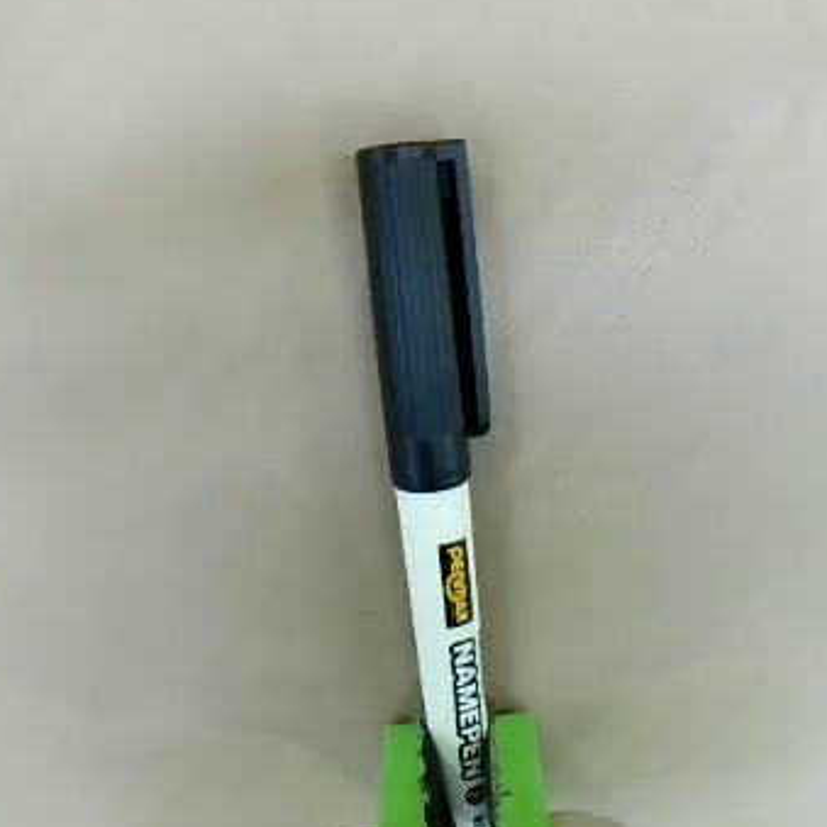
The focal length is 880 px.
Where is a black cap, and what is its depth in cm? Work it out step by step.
Location: (415, 198)
Endpoints: (410, 145), (445, 489)
Size in the image = √((445 - 410)² + (489 - 145)²) = 346 px
Physical size ≈ 4.7 cm
Depth = focal length · physical size / size in the image = 880 · 4.7 / 346 = 12.0 cm
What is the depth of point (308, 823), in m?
0.166
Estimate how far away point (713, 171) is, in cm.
12.4
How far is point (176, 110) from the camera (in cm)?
12.4
